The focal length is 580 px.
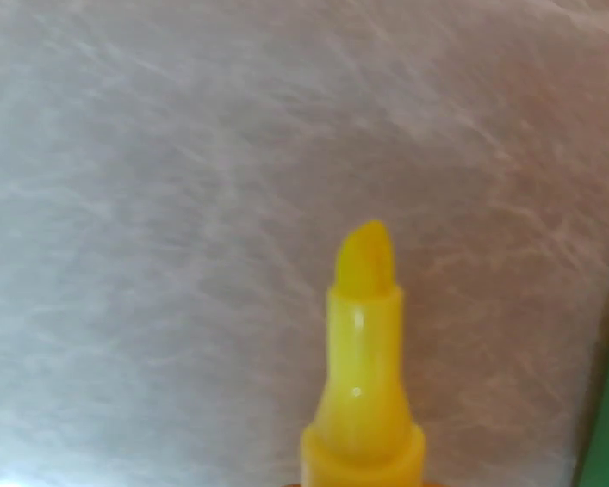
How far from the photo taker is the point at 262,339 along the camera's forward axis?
4.75 inches

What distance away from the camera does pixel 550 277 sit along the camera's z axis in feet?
0.394

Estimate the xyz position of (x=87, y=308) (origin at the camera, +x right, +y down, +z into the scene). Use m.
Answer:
(-0.048, 0.015, 0.121)

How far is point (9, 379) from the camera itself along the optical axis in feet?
0.398

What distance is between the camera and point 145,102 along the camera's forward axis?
121 millimetres

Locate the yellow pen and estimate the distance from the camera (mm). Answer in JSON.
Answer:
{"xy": [363, 360], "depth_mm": 60}

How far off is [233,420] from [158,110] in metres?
0.069

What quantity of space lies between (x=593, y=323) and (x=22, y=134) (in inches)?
5.48

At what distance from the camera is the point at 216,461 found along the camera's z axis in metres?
0.121

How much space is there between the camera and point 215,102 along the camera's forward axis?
12.1cm

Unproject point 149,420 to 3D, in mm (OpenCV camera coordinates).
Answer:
(-35, 39, 121)

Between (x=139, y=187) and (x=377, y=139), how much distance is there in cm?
5.2

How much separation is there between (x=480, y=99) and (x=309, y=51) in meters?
0.039

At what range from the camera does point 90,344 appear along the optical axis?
12.1 cm

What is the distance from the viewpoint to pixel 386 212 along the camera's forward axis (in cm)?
12.1
